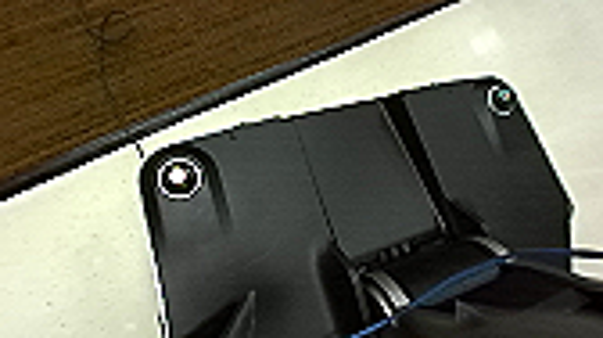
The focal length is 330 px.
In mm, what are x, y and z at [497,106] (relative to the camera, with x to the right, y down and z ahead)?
(342, -110, 568)

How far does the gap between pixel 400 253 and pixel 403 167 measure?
0.14 m

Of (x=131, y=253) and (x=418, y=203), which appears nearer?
(x=418, y=203)

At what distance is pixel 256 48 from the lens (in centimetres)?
80.7

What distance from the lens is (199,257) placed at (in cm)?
39.6

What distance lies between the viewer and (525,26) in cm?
108.5

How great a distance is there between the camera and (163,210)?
40.0 centimetres

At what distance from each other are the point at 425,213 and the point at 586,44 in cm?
116.4

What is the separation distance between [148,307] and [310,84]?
611 millimetres

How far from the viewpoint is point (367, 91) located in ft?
2.84

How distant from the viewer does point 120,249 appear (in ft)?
2.10

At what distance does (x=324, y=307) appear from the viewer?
0.40 m

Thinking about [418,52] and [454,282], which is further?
[418,52]

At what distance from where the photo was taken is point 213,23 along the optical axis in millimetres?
788

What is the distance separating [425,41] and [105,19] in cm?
83.2

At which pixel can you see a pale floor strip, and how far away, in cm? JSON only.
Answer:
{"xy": [77, 239], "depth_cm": 62.6}

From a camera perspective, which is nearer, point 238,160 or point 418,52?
point 238,160

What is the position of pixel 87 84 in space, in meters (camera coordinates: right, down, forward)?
(-0.453, -0.180, 0.691)
